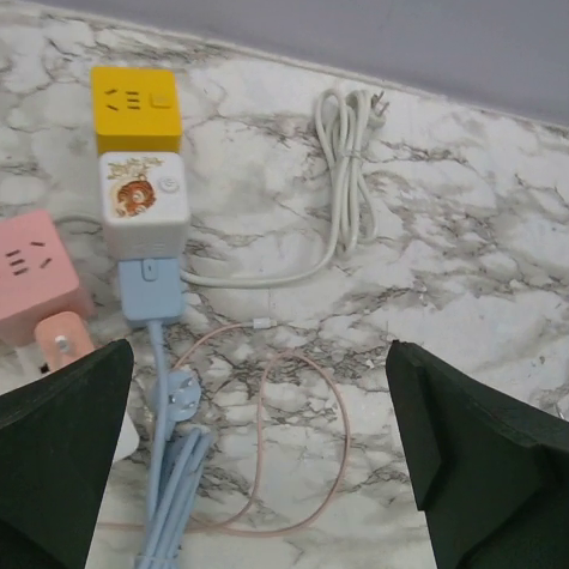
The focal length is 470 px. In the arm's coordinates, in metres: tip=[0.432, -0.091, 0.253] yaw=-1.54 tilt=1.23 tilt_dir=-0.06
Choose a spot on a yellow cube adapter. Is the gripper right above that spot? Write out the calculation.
Yellow cube adapter: pixel (138, 119)
Going straight down, the gripper lands at: (195, 416)
Gap right in the picture ≈ -0.060 m
Gap up in the picture ≈ 0.192 m
Picture right, in the arm's axes = (cos(yaw), sin(yaw)) = (cos(-1.54), sin(-1.54)) = (0.031, -1.000)
Picture up, in the arm's axes = (-sin(yaw), cos(yaw)) = (1.000, 0.031)
Move = gap right × picture right + gap up × picture up = -0.060 × (0.031, -1.000) + 0.192 × (1.000, 0.031) = (0.190, 0.066) m
New position = tip + move = (0.432, -0.091) + (0.190, 0.066) = (0.622, -0.025) m
Length of the move = √(0.190² + 0.066²) = 0.201 m
Lined up (within 0.02 m)? 0.201 ≥ 0.02, so no
